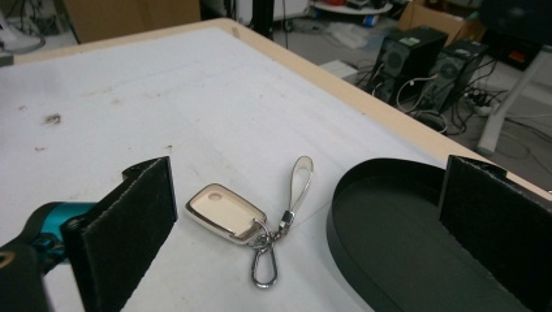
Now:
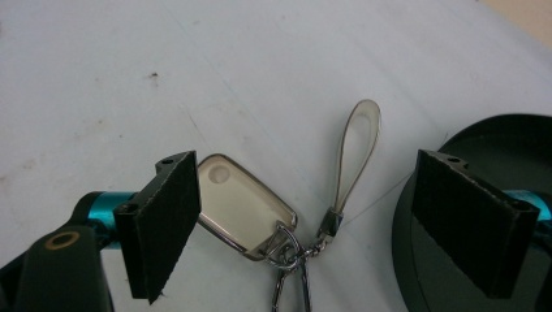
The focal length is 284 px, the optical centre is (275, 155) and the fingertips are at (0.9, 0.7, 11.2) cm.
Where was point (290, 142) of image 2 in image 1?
[260, 181]
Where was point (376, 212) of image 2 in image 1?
[315, 217]
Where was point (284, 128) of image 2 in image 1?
[255, 174]
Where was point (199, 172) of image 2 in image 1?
[201, 195]
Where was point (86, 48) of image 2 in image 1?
[122, 131]
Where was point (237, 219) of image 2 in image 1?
[228, 219]
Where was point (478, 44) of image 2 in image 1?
[366, 134]
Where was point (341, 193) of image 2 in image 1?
[292, 203]
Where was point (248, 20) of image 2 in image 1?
[231, 120]
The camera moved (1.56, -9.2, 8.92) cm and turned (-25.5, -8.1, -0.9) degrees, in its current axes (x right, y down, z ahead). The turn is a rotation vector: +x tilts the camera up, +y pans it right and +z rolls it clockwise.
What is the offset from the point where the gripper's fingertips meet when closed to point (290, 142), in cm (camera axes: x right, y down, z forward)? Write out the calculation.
Match in image 1: (260, 181)
Lens distortion: small
Without the rotation = (260, 181) rotated by (25.5, 8.1, 0.9) degrees = (302, 50)
Shift in y = 50 - 142 = -92 px
Pixels from centre = 50 - 155 = -105 px
Depth = (focal length × move down - pixels from centre × move ahead) / shift = (284 × (-9.2) - (-105) × 8.92) / (-92) = (-2612.8 - (-936.6)) / (-92) = -1676.2 / (-92) = 18.2 cm
Right of the camera = (x - centre x) × depth / focal length = (290 - 275) × 18.2 / 284 = 1.0 cm
Down from the camera = (y - centre y) × depth / focal length = (142 - 155) × 18.2 / 284 = -0.8 cm
From the fingertips = (right, down, depth) - fingertips = (1.0, -0.8, 18.2) - (0.9, 0.7, 11.2) = (0.1, -1.5, 7.0) cm
Between the fingers? no
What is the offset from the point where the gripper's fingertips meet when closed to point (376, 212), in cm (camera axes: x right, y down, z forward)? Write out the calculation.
Match in image 1: (315, 217)
Lens distortion: small
Without the rotation = (315, 217) rotated by (25.5, 8.1, 0.9) degrees = (358, 89)
Shift in y = 89 - 212 = -123 px
Pixels from centre = 89 - 155 = -66 px
Depth = (focal length × move down - pixels from centre × move ahead) / shift = (284 × (-9.2) - (-66) × 8.92) / (-123) = (-2612.8 - (-588.72)) / (-123) = -2024.08 / (-123) = 16.5 cm
Right of the camera = (x - centre x) × depth / focal length = (376 - 275) × 16.5 / 284 = 5.9 cm
Down from the camera = (y - centre y) × depth / focal length = (212 - 155) × 16.5 / 284 = 3.3 cm
From the fingertips = (right, down, depth) - fingertips = (5.9, 3.3, 16.5) - (0.9, 0.7, 11.2) = (5.0, 2.6, 5.3) cm
Between the fingers? no
